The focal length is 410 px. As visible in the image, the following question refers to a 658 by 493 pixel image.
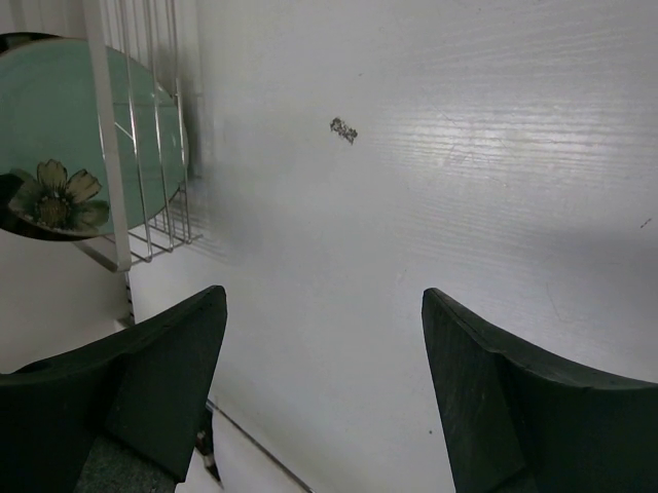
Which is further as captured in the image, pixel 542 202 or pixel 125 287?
pixel 125 287

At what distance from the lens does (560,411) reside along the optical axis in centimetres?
5.6

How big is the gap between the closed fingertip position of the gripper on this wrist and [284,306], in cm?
27.5

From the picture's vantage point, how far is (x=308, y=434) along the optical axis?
429 mm

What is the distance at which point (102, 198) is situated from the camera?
44.7 centimetres

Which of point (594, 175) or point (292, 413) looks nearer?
point (594, 175)

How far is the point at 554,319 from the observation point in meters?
0.23

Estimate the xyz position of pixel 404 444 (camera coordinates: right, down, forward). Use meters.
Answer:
(0.055, 0.167, 0.334)

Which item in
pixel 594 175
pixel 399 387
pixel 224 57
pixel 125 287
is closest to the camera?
pixel 594 175

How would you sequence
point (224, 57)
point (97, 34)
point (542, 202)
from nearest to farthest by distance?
1. point (542, 202)
2. point (97, 34)
3. point (224, 57)

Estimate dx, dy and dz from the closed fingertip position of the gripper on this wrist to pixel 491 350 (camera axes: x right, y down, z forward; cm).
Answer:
(3.9, 0.4, -6.3)

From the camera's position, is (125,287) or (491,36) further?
(125,287)

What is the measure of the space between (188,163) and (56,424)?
0.48 m

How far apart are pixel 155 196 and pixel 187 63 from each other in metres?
0.16

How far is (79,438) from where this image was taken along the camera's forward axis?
67 millimetres

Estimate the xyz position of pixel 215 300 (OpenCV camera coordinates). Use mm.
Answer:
(-42, 20, 138)

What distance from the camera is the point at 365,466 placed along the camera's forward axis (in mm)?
374

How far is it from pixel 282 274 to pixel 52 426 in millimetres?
348

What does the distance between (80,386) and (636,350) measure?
242 millimetres

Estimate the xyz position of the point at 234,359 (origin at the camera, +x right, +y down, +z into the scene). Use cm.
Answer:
(-13.2, 14.9, 51.5)

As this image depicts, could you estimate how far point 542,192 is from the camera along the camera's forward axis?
8.76 inches

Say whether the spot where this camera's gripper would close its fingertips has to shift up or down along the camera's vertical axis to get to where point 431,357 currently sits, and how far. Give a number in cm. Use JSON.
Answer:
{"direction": "down", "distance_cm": 1.9}

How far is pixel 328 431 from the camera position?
404mm

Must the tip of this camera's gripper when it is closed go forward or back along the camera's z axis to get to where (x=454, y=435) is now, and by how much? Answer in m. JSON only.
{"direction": "back", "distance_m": 0.041}

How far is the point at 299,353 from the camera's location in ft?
1.36

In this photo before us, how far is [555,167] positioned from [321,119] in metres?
0.18

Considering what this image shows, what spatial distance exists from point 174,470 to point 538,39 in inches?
9.73
